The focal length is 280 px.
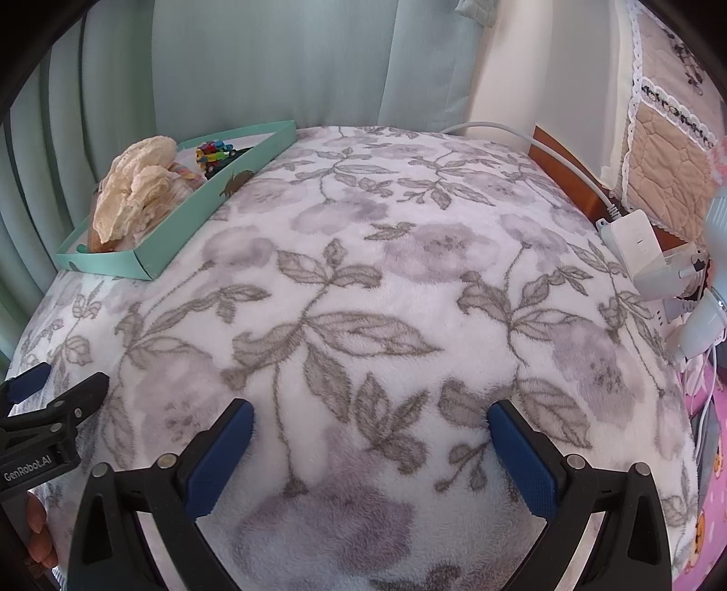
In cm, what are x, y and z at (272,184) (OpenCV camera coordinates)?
(-9.1, -12.9, 23.3)

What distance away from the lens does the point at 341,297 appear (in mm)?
143

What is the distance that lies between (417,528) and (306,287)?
127 mm

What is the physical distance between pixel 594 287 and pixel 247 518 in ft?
0.79

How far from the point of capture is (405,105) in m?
0.31

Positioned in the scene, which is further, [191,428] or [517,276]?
[517,276]

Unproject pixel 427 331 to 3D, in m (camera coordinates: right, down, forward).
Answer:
(0.028, 0.005, 0.130)

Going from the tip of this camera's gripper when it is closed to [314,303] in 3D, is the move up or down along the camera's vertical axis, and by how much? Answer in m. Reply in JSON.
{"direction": "up", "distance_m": 0.045}

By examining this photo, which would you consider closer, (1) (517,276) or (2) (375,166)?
(1) (517,276)

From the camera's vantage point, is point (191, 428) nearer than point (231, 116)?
Yes

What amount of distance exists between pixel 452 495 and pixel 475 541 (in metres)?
0.02

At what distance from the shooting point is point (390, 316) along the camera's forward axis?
0.14 meters

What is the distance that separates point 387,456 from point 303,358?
0.183 ft

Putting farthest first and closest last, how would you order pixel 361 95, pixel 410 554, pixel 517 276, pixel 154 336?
1. pixel 361 95
2. pixel 517 276
3. pixel 154 336
4. pixel 410 554

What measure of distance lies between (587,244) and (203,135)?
0.55m

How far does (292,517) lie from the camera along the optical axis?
8.0cm

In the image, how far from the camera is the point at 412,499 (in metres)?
0.09

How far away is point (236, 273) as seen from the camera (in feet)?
0.52

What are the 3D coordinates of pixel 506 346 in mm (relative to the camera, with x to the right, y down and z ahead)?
(67, 13, 124)

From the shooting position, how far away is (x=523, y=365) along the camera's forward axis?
0.12 metres

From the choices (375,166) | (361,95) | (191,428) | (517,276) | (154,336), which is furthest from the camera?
(361,95)

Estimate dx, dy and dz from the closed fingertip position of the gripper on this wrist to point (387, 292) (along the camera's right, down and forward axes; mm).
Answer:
(9, -50, 16)

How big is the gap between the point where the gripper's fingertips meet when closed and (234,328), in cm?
7.7

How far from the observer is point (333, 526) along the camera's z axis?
78 mm

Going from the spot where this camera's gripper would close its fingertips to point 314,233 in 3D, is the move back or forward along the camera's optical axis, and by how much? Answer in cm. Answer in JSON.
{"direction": "forward", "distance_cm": 5.0}

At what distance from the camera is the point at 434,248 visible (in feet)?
0.55
